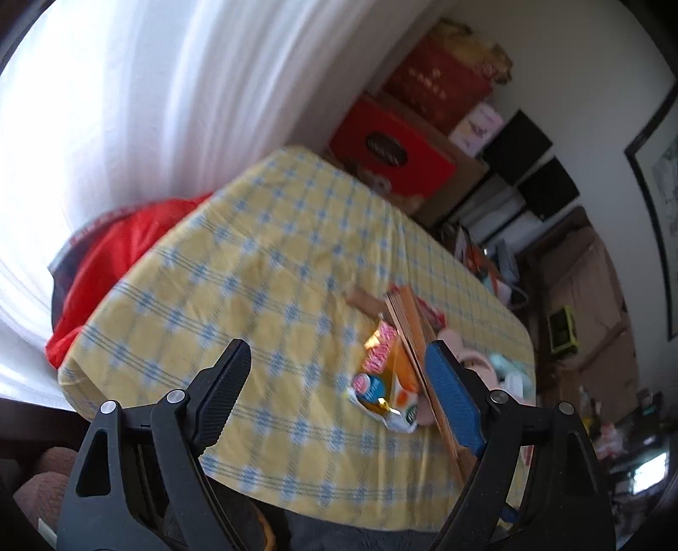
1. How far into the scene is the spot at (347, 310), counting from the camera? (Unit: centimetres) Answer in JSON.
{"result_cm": 24.7}
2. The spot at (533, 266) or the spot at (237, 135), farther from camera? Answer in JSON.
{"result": "spot at (533, 266)"}
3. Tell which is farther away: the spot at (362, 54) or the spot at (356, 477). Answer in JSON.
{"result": "spot at (362, 54)"}
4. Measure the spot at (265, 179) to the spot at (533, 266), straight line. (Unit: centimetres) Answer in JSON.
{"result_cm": 107.5}
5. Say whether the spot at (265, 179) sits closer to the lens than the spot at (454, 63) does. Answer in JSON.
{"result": true}
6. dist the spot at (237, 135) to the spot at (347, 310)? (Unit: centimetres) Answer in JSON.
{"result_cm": 29.7}
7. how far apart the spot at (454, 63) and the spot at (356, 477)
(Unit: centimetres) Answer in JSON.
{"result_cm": 79.2}
